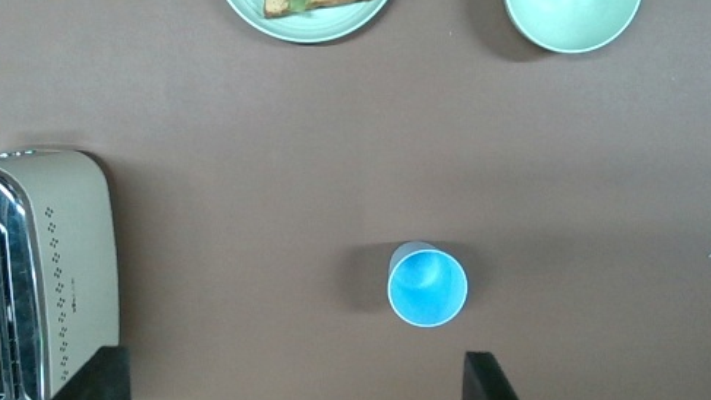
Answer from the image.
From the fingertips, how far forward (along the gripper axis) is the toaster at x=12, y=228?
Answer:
~28.2 centimetres
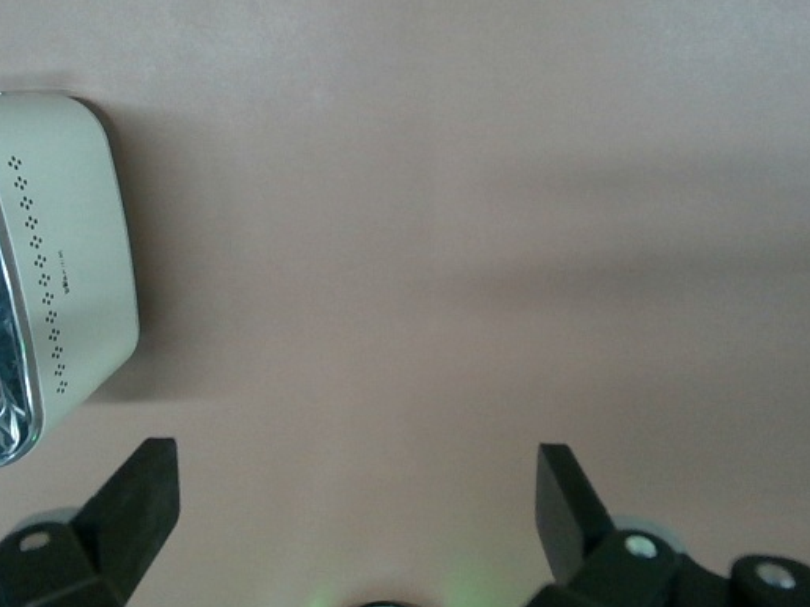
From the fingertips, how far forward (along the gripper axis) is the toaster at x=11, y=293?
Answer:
~21.7 centimetres
